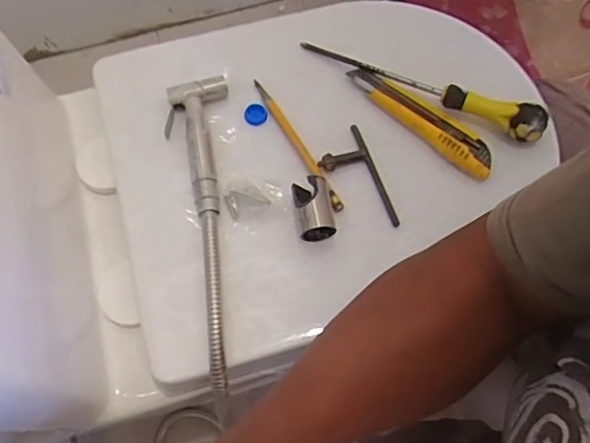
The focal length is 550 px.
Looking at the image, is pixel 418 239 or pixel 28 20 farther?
pixel 28 20

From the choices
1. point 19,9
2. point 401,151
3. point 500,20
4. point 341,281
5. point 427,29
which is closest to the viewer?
point 341,281

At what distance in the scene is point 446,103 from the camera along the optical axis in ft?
1.714

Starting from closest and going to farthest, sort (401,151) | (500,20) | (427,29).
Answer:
(401,151), (427,29), (500,20)

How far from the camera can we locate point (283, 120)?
0.530 metres

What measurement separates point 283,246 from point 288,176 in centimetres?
6.6

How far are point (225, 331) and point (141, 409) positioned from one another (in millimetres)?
112

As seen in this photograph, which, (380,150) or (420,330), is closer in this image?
(420,330)

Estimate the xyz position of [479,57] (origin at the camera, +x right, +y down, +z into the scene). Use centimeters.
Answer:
(20.1, -17.9, 59.5)

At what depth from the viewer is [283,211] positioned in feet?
1.592

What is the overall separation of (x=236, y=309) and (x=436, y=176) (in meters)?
0.220

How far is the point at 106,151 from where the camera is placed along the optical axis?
53.7 cm

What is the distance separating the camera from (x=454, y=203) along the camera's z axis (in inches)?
19.38

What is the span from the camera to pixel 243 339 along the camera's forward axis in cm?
44.8

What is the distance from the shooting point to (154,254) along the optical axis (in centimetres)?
49.5

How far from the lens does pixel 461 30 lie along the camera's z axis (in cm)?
57.6

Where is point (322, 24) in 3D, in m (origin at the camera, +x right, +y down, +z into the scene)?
(0.028, -0.197, 0.546)

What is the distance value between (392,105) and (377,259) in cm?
15.8

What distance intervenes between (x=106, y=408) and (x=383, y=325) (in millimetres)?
263

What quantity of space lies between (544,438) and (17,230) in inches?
18.52

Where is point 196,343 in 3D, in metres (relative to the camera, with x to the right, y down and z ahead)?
(-0.081, 0.101, 0.449)

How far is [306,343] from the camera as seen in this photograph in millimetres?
449

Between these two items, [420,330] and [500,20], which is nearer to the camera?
[420,330]
